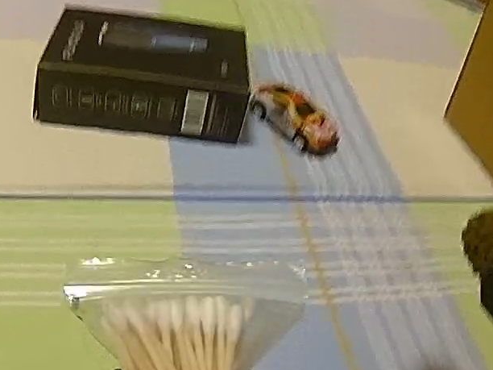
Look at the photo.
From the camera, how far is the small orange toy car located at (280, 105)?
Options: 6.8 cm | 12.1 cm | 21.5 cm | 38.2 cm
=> 38.2 cm
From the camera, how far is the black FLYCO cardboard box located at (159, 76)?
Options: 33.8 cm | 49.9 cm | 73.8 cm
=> 33.8 cm
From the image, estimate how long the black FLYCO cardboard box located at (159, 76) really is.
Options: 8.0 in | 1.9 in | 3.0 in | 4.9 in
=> 4.9 in
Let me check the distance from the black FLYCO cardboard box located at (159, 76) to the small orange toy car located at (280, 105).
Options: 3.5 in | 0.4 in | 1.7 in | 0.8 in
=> 3.5 in
